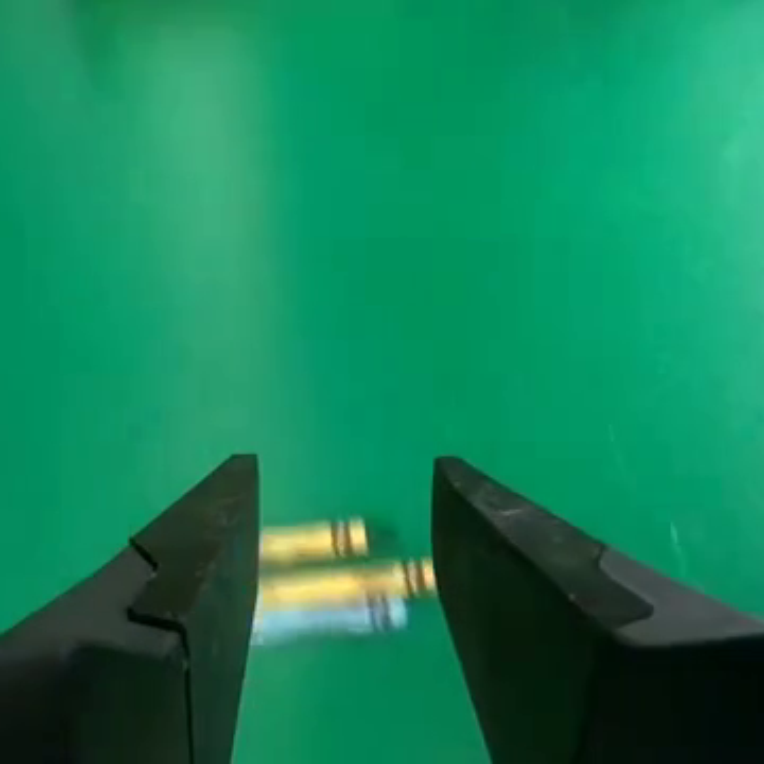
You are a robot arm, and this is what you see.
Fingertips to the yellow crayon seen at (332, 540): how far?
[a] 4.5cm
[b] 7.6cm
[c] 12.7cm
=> c
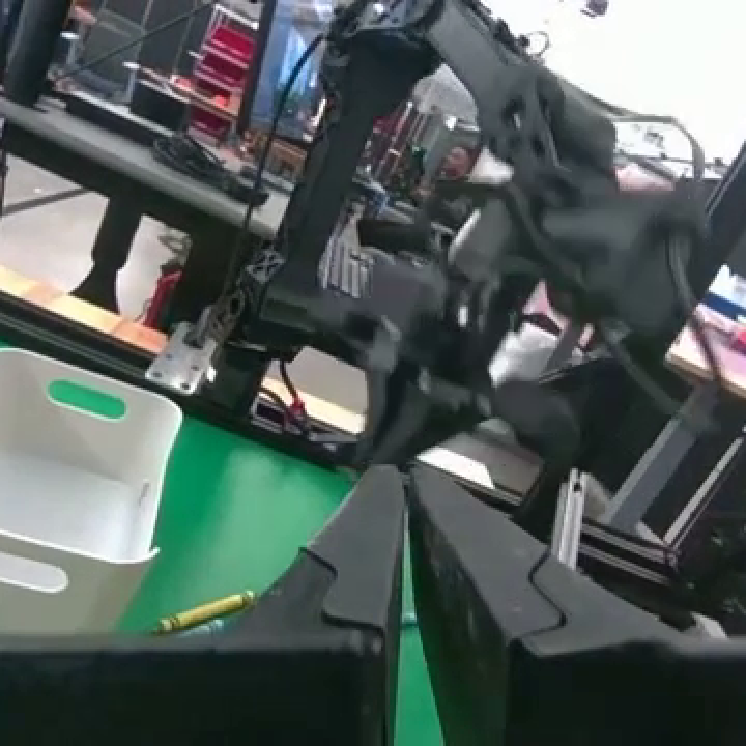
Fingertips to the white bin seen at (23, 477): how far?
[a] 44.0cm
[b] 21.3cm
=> a
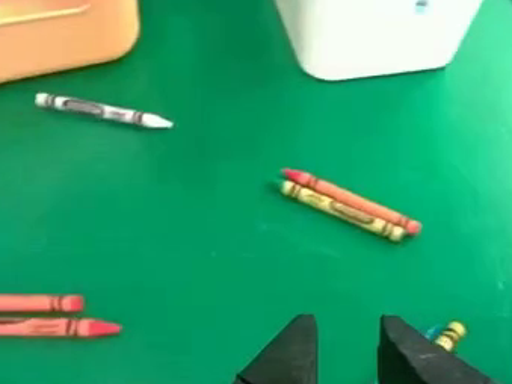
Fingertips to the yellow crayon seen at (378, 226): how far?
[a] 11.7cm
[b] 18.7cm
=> b
